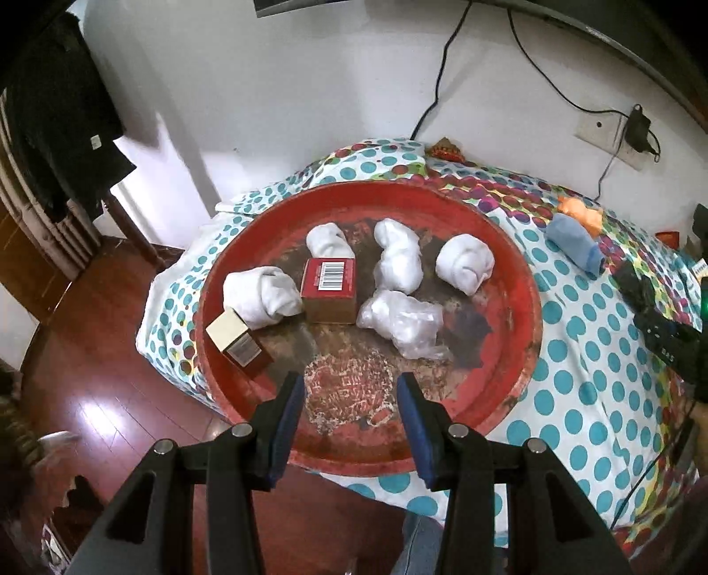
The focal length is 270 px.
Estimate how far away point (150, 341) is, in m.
0.420
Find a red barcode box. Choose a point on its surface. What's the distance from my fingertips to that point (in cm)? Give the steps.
Where the fingertips would meet: at (348, 375), depth ≈ 13.1 cm
Red barcode box: at (328, 290), depth ≈ 22.1 cm
Forward = object depth - fingertip depth = 22.1 - 13.1 = 9.0 cm
Right of the fingertips ≈ -1.7 cm
Down from the fingertips ≈ -4.7 cm
Distance = √(forward² + right² + down²) = √(9.0² + (-1.7)² + (-4.7)²) = 10.3 cm
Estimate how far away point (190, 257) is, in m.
0.555
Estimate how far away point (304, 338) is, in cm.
24.8
